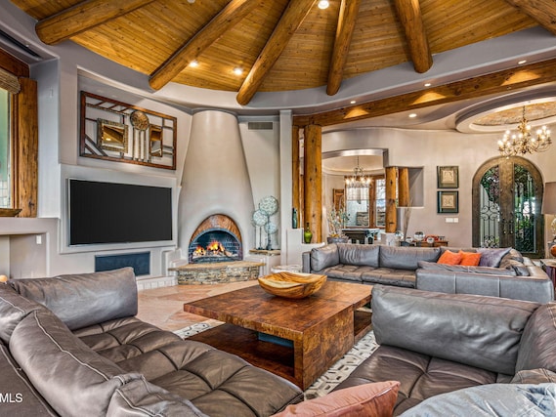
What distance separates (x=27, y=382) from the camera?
951 mm

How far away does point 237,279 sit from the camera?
604 centimetres

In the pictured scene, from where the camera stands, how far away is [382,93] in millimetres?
5759

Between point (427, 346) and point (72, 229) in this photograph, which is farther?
point (72, 229)

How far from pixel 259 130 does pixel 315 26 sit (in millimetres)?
2360

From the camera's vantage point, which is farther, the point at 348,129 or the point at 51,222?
the point at 348,129

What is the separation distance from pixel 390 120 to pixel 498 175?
118 inches

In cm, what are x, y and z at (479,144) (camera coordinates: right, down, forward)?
(498, -160, 839)

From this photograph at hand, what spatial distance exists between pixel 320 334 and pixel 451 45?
4816 mm

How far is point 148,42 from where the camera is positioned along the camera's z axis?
4718mm

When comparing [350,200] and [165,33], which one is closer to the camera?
[165,33]

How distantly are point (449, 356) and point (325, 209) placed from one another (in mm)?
10771

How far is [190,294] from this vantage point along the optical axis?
498 cm

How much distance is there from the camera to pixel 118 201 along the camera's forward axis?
4984 millimetres

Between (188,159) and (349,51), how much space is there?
3.40m

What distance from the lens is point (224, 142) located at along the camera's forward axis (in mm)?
6434

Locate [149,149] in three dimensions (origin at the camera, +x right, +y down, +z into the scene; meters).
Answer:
(-2.24, -1.01, 5.60)

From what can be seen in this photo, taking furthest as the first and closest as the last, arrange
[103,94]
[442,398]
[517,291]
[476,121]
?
[476,121], [103,94], [517,291], [442,398]

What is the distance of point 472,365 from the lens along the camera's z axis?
1.73 meters

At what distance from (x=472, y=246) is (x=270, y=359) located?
7.67 m

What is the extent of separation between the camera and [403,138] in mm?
8593

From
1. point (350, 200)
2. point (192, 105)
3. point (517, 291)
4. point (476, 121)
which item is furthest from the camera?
point (350, 200)

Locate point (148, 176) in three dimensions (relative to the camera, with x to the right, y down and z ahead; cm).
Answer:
(-216, -54, 538)
